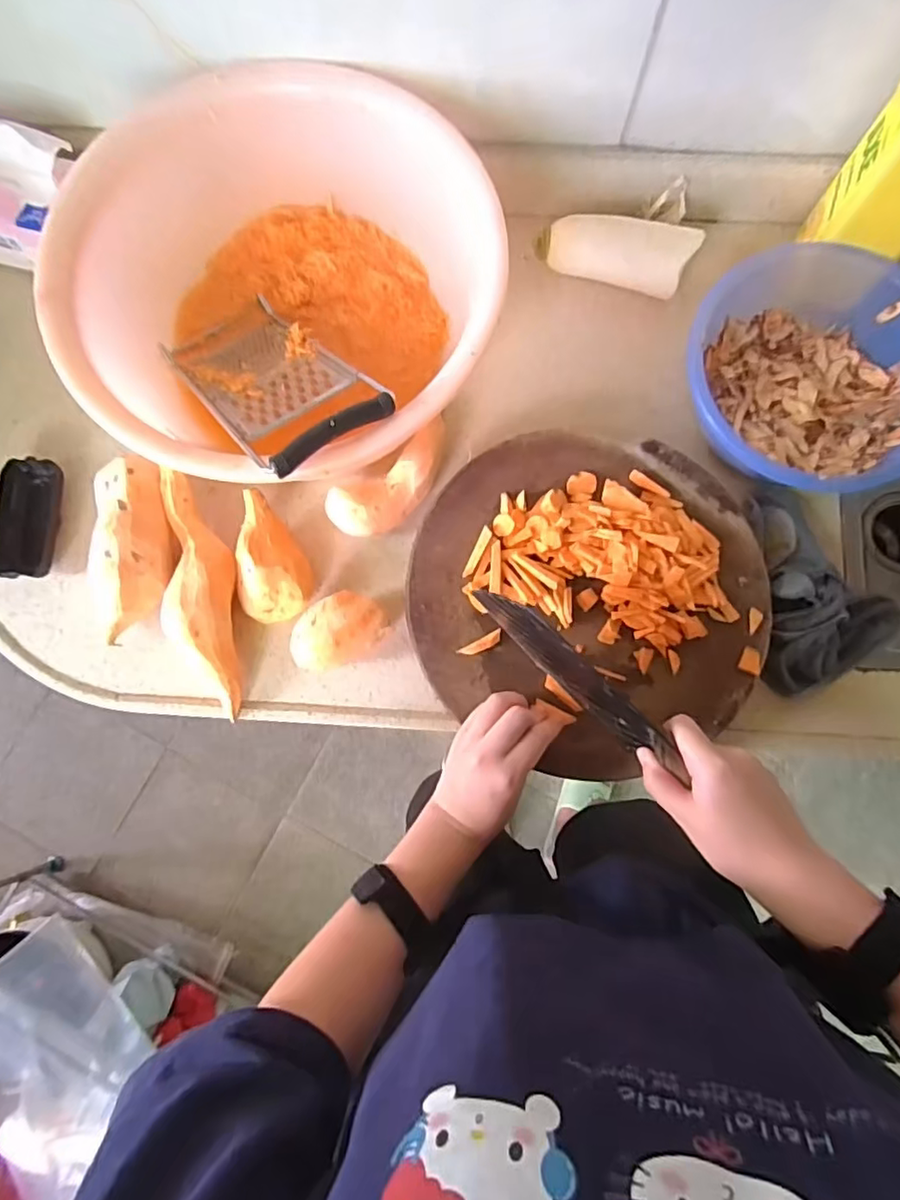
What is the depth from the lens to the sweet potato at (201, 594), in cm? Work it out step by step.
Opposite edges: (160, 469), (234, 720)
Physical size across the line of sight ~ 22.6 cm
Apparent size = sqrt((234 - 160)**2 + (720 - 469)**2) = 262 px
Focal length ~ 590 px
Depth = focal length * physical size / apparent size = 590 * 22.6 / 262 = 50.9 cm
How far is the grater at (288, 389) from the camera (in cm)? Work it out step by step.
Opposite edges: (163, 348), (394, 412)
Physical size across the line of sight ~ 20.2 cm
Apparent size = sqrt((394 - 163)**2 + (412 - 348)**2) = 240 px
Depth = focal length * physical size / apparent size = 590 * 20.2 / 240 = 49.7 cm
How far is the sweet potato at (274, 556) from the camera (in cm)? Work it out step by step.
Opposite edges: (255, 488), (264, 624)
Physical size across the line of sight ~ 12.2 cm
Apparent size = sqrt((264 - 255)**2 + (624 - 488)**2) = 136 px
Depth = focal length * physical size / apparent size = 590 * 12.2 / 136 = 52.9 cm
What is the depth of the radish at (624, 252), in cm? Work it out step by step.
Opposite edges: (545, 237), (686, 265)
Physical size across the line of sight ~ 13.8 cm
Apparent size = sqrt((686 - 545)**2 + (265 - 237)**2) = 144 px
Depth = focal length * physical size / apparent size = 590 * 13.8 / 144 = 56.5 cm
